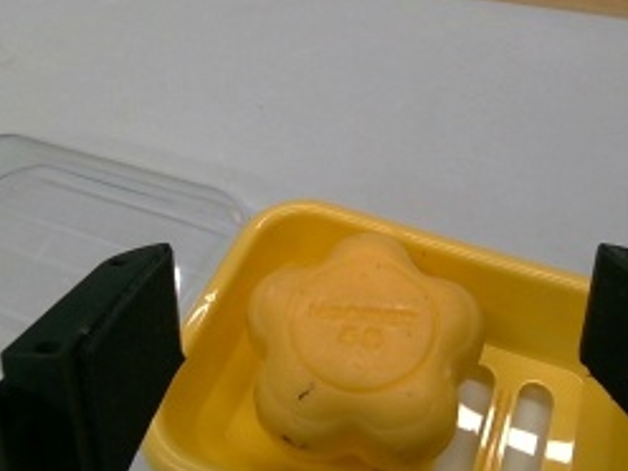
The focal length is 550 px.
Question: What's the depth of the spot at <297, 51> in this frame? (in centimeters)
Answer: 28.7 centimeters

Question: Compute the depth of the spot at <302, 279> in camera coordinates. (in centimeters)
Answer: 14.9 centimeters

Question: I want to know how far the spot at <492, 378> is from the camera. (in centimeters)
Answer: 16.5 centimeters

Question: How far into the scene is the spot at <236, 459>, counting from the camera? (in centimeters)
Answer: 15.1 centimeters

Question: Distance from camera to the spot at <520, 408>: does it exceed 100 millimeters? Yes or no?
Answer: Yes

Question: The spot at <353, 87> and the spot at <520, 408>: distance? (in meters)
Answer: 0.168 meters

